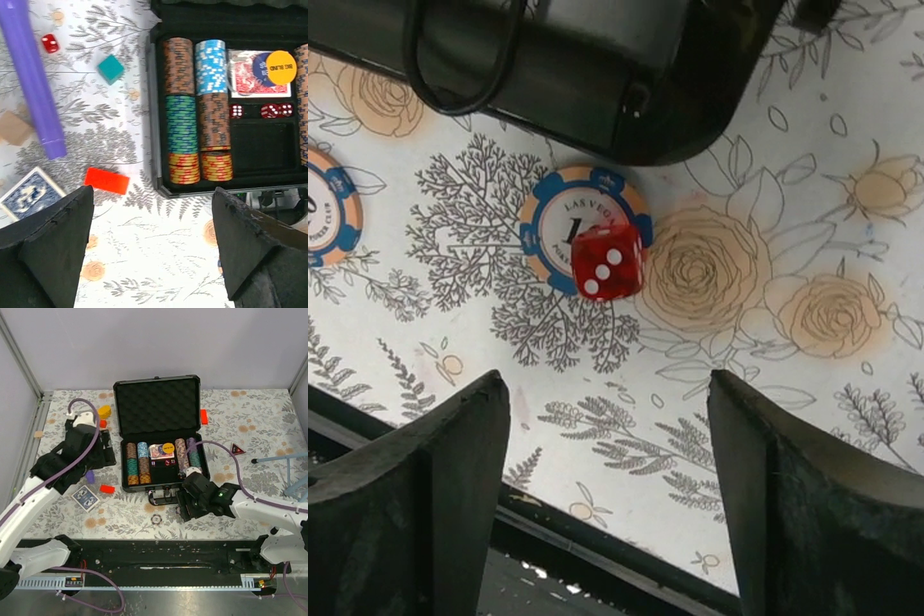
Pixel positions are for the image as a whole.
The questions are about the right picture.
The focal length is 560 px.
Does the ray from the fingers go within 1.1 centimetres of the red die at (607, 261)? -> nope
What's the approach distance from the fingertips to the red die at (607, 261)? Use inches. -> about 0.9 inches
